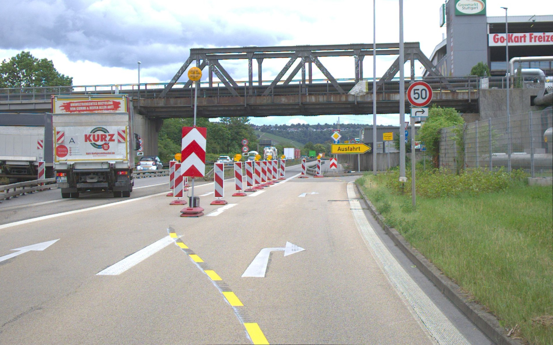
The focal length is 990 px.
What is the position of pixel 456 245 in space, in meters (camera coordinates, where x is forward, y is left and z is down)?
(14.35, -2.64, 1.10)

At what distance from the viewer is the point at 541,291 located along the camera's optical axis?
9.26 metres

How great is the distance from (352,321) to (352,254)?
614 centimetres

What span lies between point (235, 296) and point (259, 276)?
1.81 meters

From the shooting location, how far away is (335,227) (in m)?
20.8

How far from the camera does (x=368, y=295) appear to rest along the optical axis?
10780 millimetres

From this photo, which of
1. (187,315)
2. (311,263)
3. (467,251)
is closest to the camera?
(187,315)

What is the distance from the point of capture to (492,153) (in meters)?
40.1

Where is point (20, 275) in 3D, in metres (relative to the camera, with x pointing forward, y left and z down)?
(12.30, 3.17, 1.32)

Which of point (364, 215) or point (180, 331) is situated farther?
point (364, 215)

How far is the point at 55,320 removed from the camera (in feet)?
29.6

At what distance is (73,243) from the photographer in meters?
16.7

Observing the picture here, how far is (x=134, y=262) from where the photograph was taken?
45.8ft

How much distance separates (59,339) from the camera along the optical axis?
8.09m

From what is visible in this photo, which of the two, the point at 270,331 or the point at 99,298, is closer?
the point at 270,331

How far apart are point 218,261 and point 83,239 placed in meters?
4.30

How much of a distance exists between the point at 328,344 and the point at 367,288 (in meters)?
3.43

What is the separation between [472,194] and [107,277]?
18.4m

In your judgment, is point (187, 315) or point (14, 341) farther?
point (187, 315)

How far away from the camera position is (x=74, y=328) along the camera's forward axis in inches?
339

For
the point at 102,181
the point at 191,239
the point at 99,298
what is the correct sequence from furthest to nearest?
the point at 102,181 > the point at 191,239 > the point at 99,298

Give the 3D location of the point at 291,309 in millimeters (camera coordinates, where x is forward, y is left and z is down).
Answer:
(9855, -173, 1393)

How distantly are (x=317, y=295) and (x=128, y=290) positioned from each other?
2098mm
